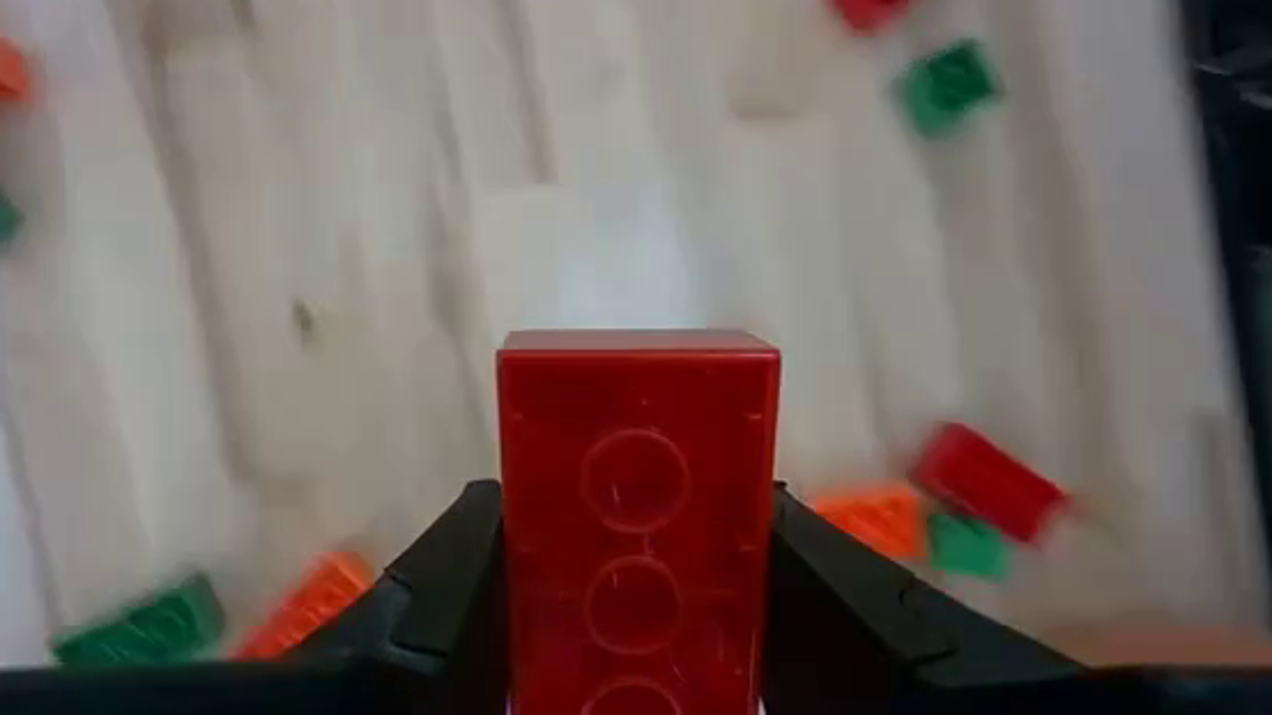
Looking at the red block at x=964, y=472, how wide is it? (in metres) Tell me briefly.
Roughly 0.033 m.
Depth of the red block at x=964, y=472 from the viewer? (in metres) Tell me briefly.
Its depth is about 0.342 m.
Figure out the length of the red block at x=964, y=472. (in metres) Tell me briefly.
That's around 0.062 m.
